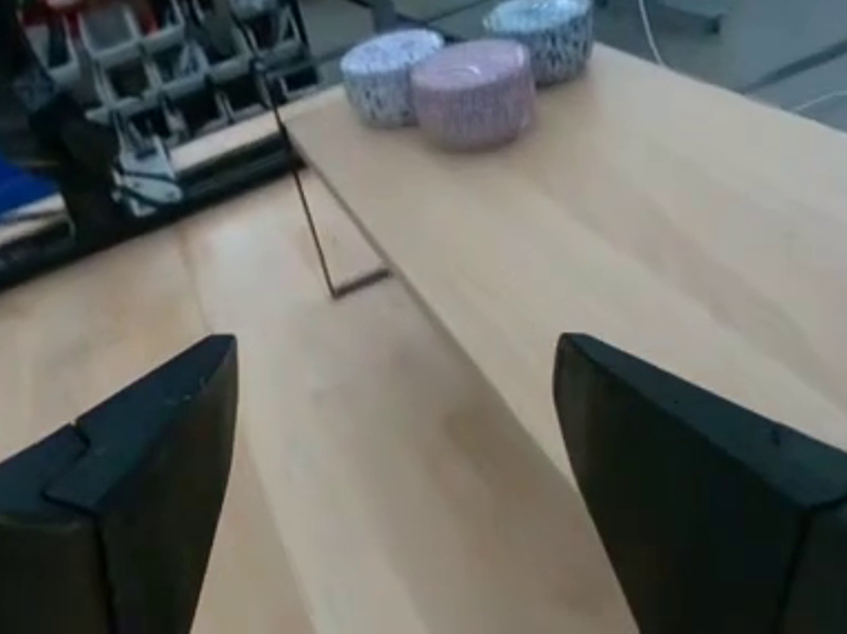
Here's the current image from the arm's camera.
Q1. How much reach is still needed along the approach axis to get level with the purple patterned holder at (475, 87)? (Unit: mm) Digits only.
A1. 256

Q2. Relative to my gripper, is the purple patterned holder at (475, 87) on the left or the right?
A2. right

